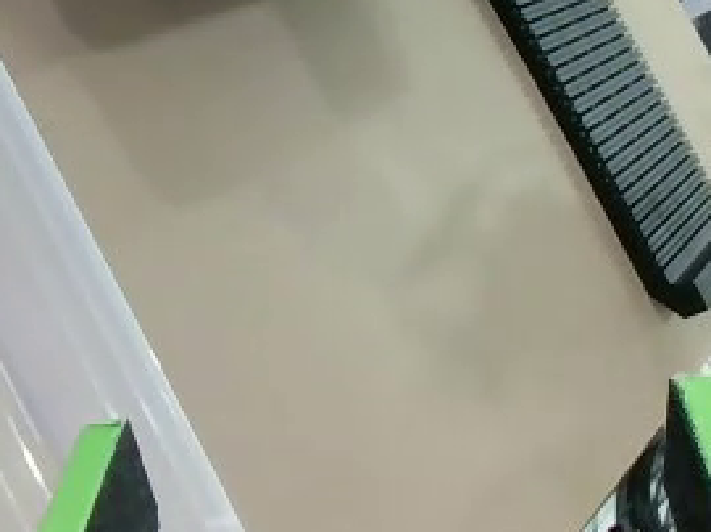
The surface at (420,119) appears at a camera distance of 72 cm.
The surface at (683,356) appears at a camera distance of 86 cm.
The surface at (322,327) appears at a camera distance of 59 cm.
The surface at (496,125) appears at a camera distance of 78 cm.
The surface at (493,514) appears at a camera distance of 64 cm.
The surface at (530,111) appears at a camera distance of 82 cm.
